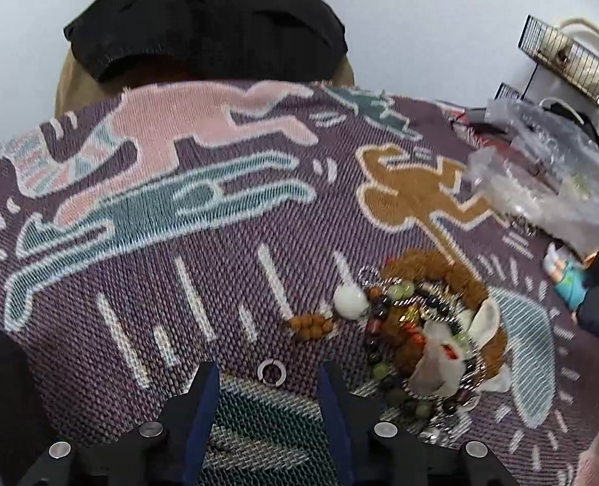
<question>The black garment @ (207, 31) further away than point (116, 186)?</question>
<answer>Yes.</answer>
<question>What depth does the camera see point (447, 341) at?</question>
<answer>5.4 inches.</answer>
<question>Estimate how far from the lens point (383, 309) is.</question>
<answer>5.9 inches.</answer>
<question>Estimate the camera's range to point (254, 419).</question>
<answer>4.7 inches.</answer>
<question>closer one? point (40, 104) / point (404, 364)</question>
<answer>Point (404, 364).</answer>
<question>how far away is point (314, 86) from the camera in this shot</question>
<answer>13.2 inches.</answer>
